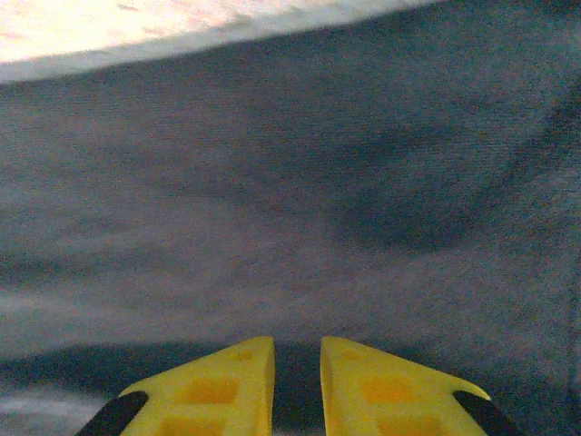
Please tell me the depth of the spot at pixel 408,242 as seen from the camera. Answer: about 11.6 centimeters
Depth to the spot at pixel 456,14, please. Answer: about 9.3 centimeters
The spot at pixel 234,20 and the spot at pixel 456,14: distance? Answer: about 6.1 centimeters
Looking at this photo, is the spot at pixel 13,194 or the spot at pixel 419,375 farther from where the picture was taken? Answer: the spot at pixel 13,194
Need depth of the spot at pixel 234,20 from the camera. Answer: about 10.2 centimeters
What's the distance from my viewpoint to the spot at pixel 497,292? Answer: about 11.7 centimeters
